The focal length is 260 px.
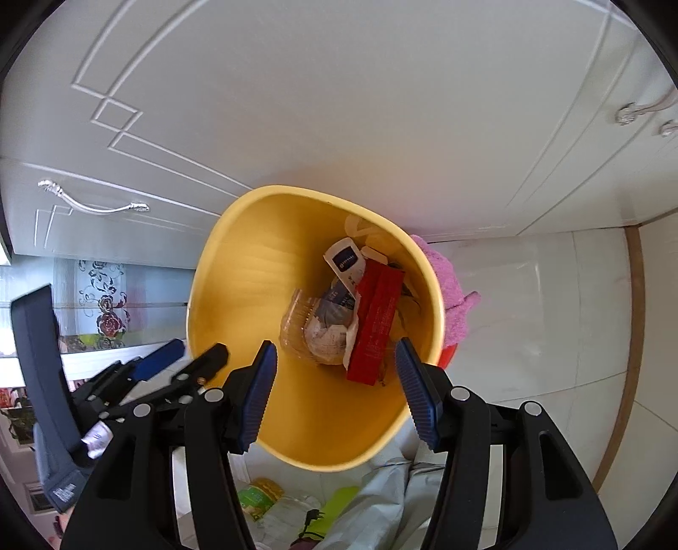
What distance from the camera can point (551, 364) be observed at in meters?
0.46

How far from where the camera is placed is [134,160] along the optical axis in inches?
5.19

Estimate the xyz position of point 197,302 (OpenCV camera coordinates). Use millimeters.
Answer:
(-139, 24, 229)

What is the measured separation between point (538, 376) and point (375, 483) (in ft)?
1.58

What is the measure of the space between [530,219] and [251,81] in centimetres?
44.6

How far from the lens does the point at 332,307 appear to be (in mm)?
356

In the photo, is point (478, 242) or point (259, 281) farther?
point (478, 242)

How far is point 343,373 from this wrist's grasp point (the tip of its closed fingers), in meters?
0.24

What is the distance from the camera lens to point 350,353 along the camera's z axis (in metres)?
0.29

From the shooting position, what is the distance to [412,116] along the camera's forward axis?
0.13m

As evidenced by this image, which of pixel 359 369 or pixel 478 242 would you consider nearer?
pixel 359 369

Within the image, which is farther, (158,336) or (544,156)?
(158,336)

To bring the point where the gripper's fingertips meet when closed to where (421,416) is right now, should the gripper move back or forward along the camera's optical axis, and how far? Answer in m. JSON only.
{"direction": "back", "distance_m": 0.052}

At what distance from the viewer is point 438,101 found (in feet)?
0.37

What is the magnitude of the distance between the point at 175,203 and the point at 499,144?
30.4 centimetres

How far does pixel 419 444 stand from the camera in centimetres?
55.7

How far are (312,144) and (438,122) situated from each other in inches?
3.34

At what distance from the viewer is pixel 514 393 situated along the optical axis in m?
0.50

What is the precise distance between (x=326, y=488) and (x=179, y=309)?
79.8 cm

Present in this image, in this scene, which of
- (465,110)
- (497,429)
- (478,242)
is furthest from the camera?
(478,242)

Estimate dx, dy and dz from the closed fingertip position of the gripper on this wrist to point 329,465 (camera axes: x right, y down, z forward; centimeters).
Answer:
(-0.8, 10.5, 3.0)

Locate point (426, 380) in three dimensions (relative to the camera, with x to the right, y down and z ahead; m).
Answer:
(0.031, 0.036, 0.083)

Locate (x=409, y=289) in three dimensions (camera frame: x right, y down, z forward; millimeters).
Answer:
(88, 13, 313)

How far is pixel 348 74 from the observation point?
0.311ft

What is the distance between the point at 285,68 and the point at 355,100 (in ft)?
0.14

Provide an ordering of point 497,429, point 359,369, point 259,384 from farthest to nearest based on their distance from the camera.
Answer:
point 359,369 → point 259,384 → point 497,429

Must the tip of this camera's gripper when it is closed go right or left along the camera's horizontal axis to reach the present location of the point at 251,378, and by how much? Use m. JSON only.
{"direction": "left", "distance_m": 0.033}
